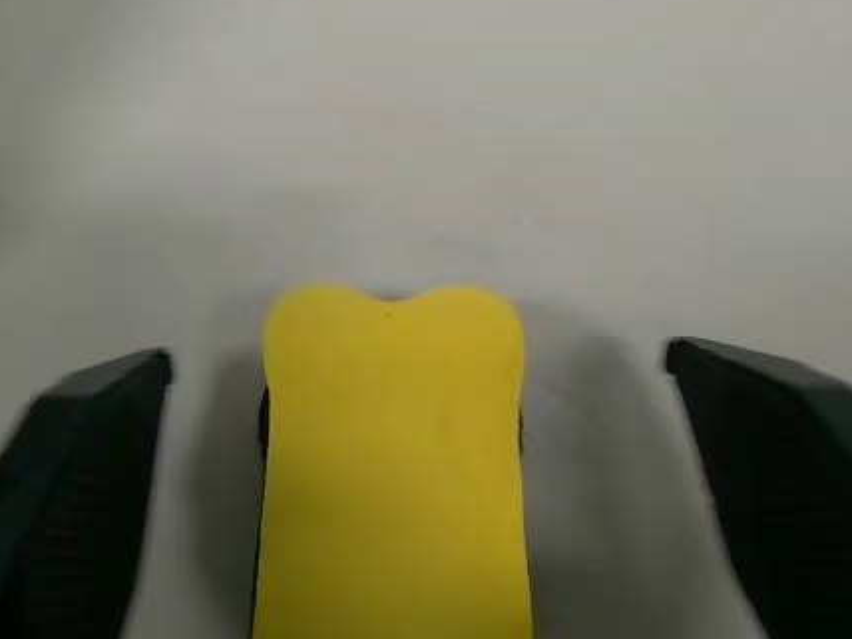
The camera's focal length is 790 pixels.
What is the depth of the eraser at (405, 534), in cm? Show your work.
Actual size ≈ 3.0 cm
Endpoints: (259, 534), (524, 534)
Size in the image = 524 - 259 = 265 px
Distance from the camera = focal length × actual size / size in the image = 790 × 3.0 / 265 = 8.9 cm
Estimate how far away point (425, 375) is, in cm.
9.6
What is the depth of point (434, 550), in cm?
8.5
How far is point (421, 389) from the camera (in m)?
0.095
